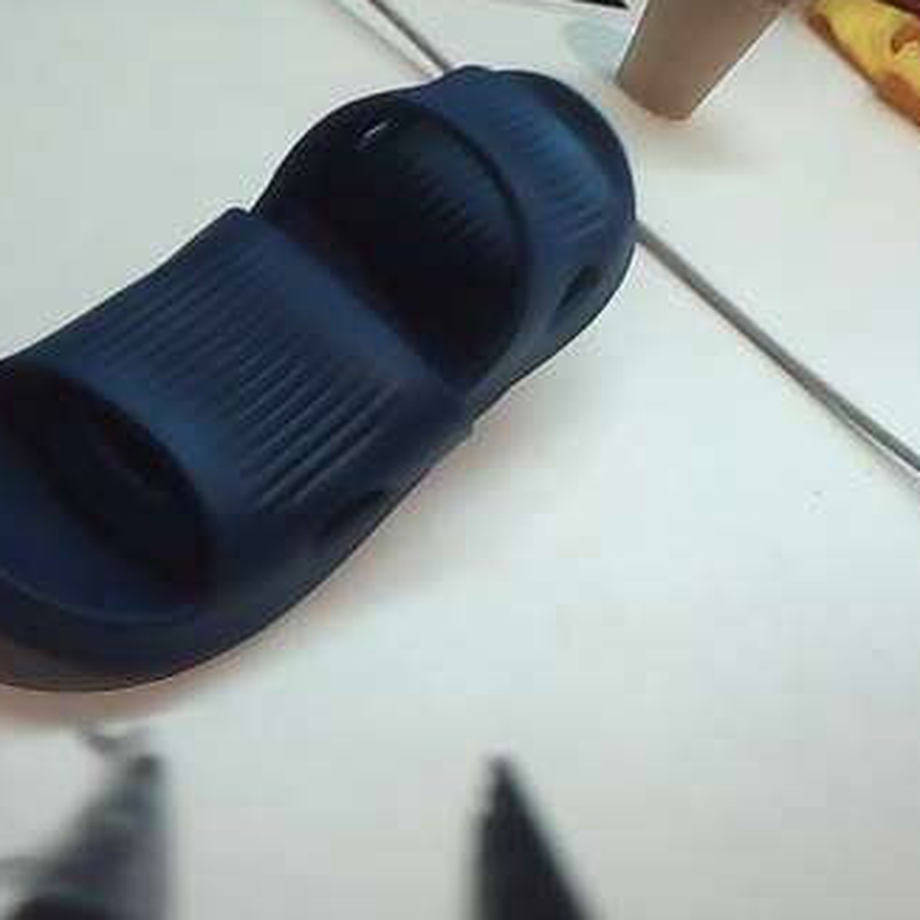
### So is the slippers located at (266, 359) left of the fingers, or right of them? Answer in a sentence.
To line up with the slippers located at (266, 359), the gripper must shift left.

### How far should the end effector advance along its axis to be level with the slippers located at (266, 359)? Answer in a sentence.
Looking down the gripper's axis, the fingertips are behind the slippers located at (266, 359) by 264 millimetres.

